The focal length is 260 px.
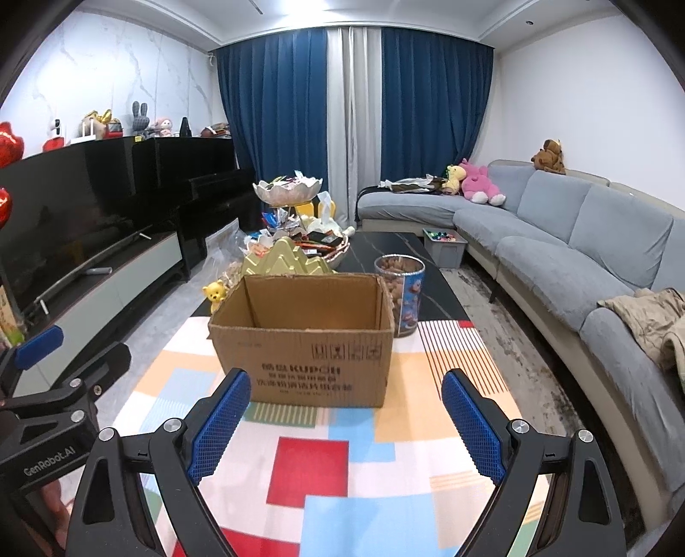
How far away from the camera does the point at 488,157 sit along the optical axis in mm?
2356

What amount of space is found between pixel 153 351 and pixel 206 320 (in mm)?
817

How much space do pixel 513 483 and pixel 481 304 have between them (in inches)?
58.89

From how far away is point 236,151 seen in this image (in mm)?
2421

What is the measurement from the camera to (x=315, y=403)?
0.364 m

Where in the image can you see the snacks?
[300, 240]

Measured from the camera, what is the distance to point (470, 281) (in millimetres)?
1596

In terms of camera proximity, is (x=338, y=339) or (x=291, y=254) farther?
(x=291, y=254)

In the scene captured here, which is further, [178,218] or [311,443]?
[178,218]

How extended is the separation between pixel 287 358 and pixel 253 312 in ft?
0.578

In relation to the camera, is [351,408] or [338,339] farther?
[351,408]

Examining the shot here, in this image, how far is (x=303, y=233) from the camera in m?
0.737

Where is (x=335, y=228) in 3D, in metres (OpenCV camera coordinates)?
(-0.040, -0.238, 0.922)

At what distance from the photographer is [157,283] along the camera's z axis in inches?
53.72

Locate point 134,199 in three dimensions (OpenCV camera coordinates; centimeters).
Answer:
(-150.9, -68.1, 133.9)

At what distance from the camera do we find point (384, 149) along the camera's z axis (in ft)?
7.902

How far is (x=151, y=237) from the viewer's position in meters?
1.445

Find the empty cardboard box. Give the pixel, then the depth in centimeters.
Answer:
(304, 339), 29.7 centimeters

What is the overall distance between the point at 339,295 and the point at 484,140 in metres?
2.968
